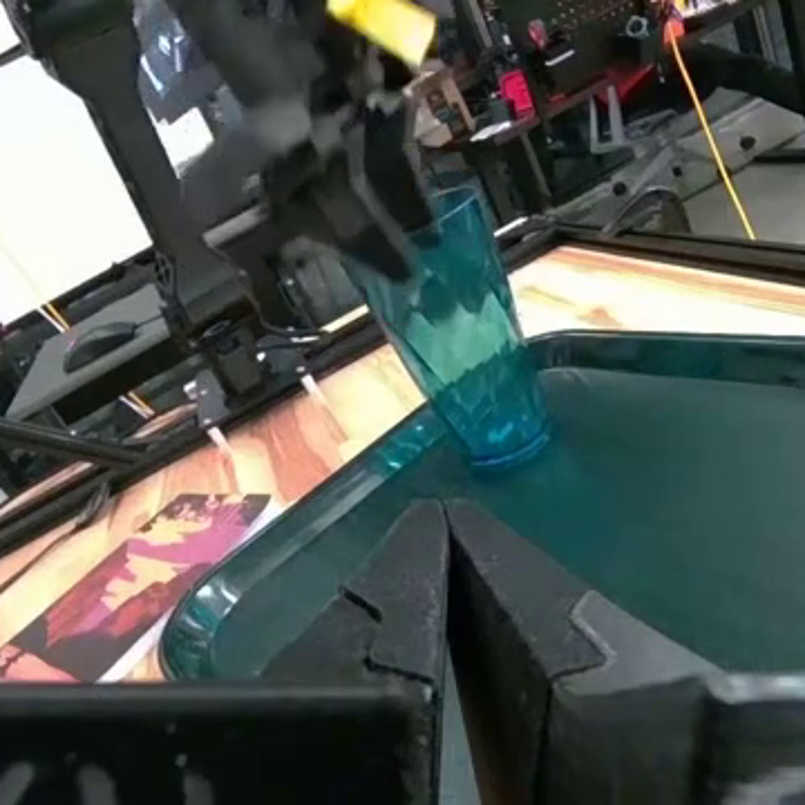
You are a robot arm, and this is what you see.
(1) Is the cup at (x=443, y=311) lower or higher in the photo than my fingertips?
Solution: higher
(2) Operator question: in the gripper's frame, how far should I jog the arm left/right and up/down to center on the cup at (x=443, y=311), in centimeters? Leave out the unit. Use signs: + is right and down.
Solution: [2, 4]
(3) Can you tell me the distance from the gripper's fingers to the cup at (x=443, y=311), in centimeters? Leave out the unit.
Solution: 29
